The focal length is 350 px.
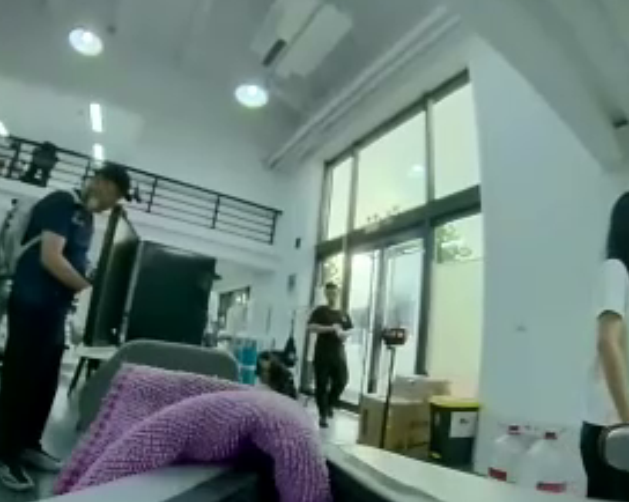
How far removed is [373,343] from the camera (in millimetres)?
4407

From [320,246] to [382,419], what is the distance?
3.78 metres

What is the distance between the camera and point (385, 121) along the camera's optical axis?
18.070 ft

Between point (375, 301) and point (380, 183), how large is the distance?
180.2 centimetres

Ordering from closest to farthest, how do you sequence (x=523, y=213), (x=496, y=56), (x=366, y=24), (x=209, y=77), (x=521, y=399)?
(x=521, y=399)
(x=523, y=213)
(x=496, y=56)
(x=366, y=24)
(x=209, y=77)

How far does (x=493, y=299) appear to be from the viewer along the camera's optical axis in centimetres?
295.3

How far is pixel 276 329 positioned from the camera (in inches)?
233.69

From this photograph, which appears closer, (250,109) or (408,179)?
(408,179)

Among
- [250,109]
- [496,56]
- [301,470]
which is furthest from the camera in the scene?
[250,109]

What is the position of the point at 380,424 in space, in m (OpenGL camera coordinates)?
(0.582, -1.482, -2.785)

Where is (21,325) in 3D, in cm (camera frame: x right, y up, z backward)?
(-126.8, -30.9, -121.0)

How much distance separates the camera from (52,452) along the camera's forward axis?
153.5cm

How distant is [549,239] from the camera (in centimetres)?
264.4

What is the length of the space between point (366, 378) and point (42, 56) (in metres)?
7.56

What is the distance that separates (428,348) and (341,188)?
131.36 inches

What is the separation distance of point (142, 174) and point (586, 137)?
6.43m

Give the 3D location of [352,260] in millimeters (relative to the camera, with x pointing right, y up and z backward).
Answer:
(584, -139, -5318)

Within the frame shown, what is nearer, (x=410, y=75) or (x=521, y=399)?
(x=521, y=399)

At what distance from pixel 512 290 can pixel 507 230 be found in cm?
55.7

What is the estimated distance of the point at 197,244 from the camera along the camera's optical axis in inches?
244.30

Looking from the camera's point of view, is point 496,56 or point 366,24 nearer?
point 496,56

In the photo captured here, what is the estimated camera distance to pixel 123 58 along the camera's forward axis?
554.7 centimetres

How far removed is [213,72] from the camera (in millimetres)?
6021
